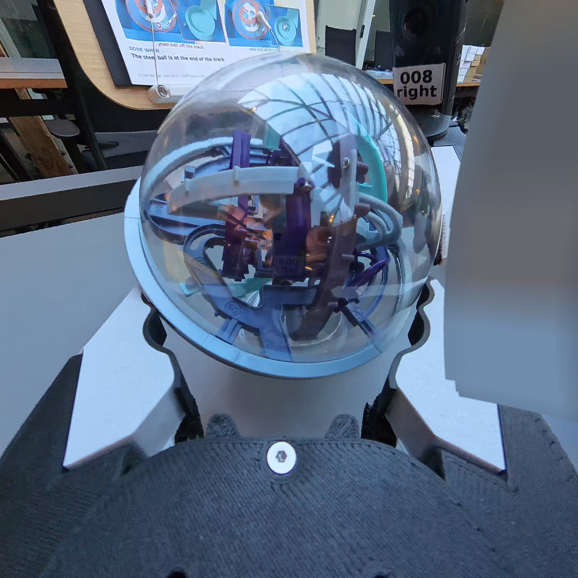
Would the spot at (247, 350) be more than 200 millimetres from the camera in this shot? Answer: no
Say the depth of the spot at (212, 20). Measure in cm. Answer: 32 centimetres
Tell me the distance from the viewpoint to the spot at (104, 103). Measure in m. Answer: 0.91 metres
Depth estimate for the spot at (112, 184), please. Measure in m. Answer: 0.42 metres
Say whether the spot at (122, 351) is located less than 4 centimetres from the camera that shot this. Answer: no
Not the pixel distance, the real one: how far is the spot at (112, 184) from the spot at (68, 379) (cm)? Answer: 48 centimetres
